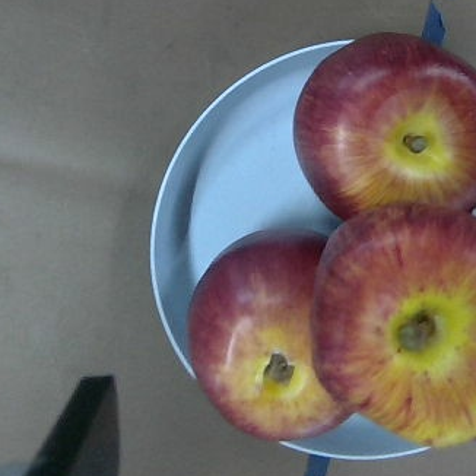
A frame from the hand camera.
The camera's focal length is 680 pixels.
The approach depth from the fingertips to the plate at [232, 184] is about 5.8 inches.
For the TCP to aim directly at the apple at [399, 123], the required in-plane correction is 1.3 inches right and 2.3 inches up.
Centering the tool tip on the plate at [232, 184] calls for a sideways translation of 1.2 inches left.
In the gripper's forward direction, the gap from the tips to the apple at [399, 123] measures 3.3 inches.
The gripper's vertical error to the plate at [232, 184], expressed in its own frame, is 1.0 inches up.
